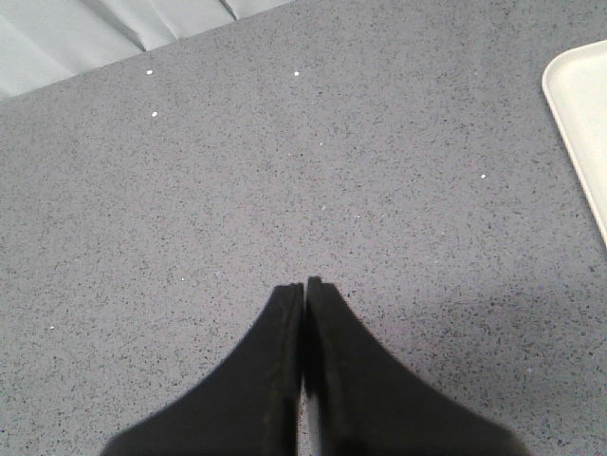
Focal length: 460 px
Q1. Determine whether the point at x=54, y=229 or the point at x=380, y=246 is closer to the camera.
A1. the point at x=380, y=246

Q2. From the camera, how far is the point at x=105, y=174, in cm?
A2. 56.3 centimetres

Q3. Which of the point at x=276, y=427 and the point at x=467, y=146 is at the front, depth-wise?
A3. the point at x=276, y=427

Q4. how far is the point at x=464, y=93 from the point at x=467, y=146 in real life
[cm]
A4. 6.0 centimetres

